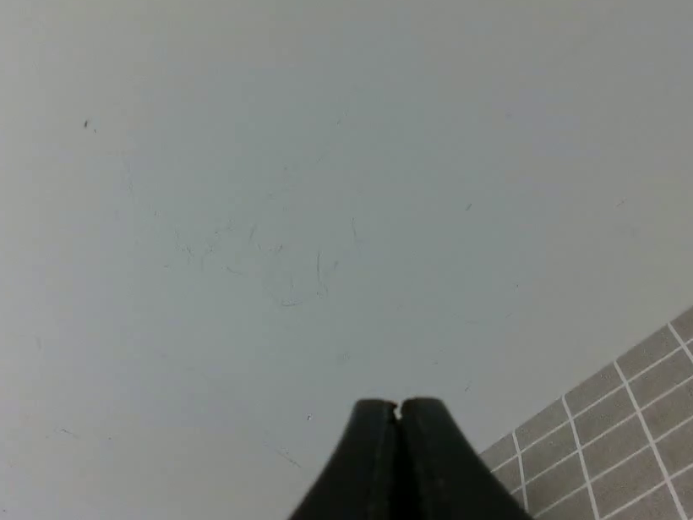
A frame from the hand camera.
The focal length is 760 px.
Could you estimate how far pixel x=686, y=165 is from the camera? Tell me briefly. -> Depth: 0.540 m.
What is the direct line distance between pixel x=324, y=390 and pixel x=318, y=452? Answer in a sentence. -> My estimate is 0.058 m.
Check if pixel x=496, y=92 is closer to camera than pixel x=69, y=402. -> yes
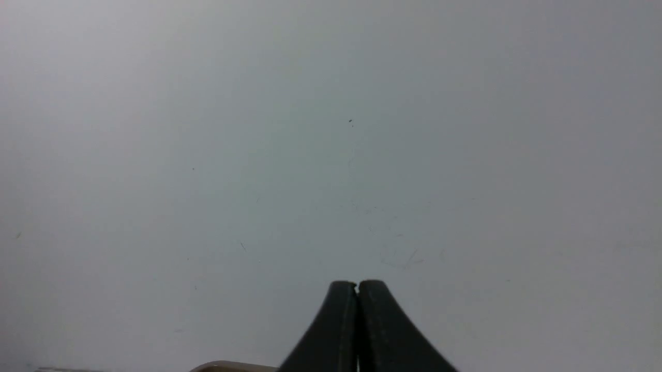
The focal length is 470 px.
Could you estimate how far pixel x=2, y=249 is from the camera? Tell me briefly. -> Depth: 0.466 m.
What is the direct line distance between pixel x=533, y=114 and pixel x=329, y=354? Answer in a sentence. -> My estimate is 0.334 m.
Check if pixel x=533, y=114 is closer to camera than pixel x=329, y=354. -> no
